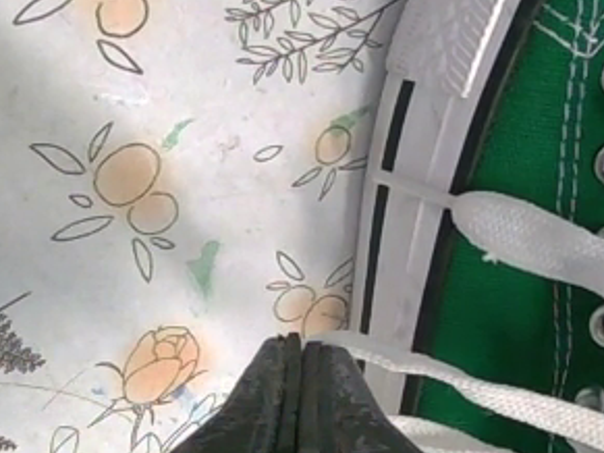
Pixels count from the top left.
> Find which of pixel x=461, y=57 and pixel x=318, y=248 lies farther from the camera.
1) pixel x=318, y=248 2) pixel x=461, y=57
1
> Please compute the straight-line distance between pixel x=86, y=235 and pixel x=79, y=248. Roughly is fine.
3 mm
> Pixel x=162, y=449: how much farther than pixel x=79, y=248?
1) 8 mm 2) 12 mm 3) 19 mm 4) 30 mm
4
